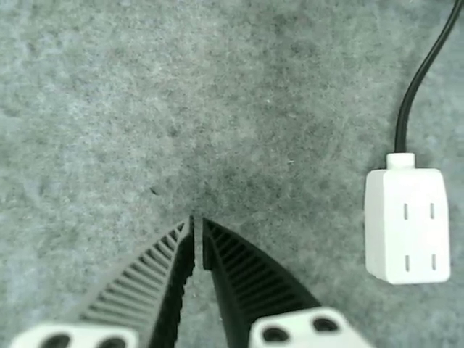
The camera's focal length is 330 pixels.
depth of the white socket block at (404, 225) around 0.139 m
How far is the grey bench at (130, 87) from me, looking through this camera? around 0.144 m
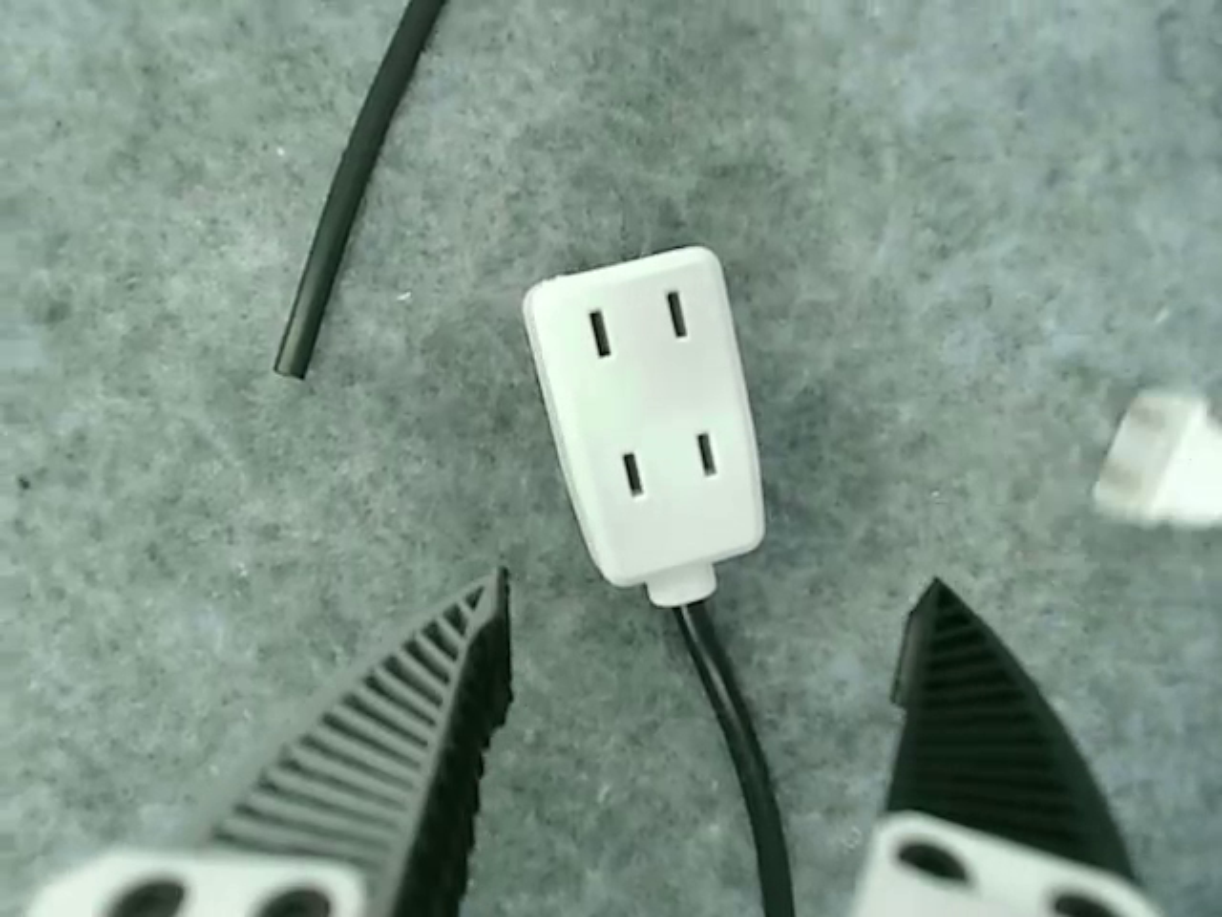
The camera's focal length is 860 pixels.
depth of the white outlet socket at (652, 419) around 0.130 m
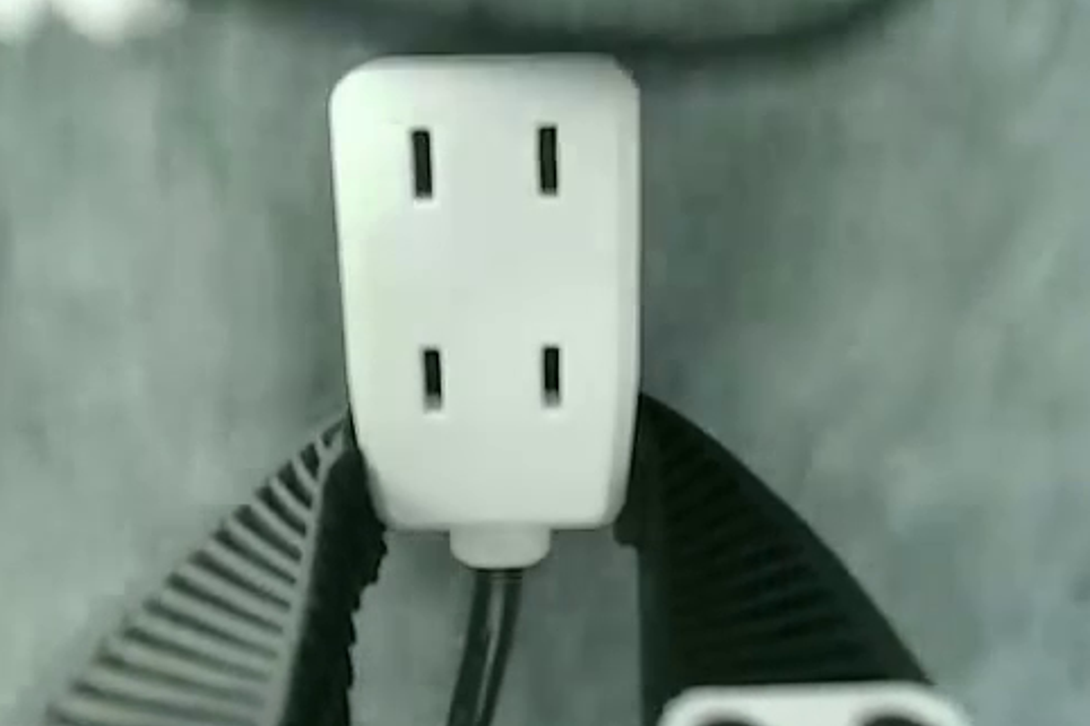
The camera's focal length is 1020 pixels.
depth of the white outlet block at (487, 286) around 0.101 m
